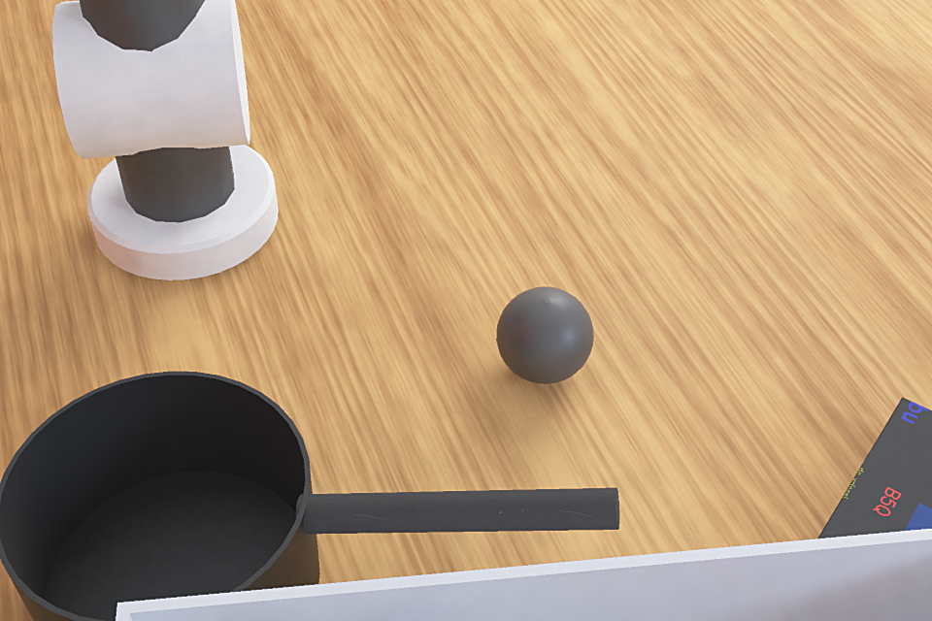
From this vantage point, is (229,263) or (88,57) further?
(229,263)

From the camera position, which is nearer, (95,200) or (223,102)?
(223,102)

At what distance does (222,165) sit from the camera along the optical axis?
2.933 ft

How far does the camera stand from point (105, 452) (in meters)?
0.734

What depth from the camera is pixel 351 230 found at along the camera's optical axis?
37.20 inches

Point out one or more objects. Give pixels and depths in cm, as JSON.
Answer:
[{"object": "pot", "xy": [209, 500], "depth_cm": 75.9}]

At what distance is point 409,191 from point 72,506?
0.381 meters

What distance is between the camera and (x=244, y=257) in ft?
2.993

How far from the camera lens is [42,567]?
0.708 metres

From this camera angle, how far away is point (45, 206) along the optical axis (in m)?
0.963

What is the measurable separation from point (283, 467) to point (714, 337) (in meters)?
0.329

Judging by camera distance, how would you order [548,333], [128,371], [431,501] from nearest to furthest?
1. [431,501]
2. [548,333]
3. [128,371]

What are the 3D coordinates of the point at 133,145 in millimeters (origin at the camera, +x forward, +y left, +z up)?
(833, 231, 115)

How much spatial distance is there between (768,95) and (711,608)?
0.626 meters

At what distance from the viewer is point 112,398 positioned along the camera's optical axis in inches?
27.97

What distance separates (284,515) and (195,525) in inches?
2.17

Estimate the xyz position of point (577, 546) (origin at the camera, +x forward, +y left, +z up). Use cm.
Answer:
(74.1, -6.9, -14.6)

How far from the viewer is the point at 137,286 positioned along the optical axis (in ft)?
2.950
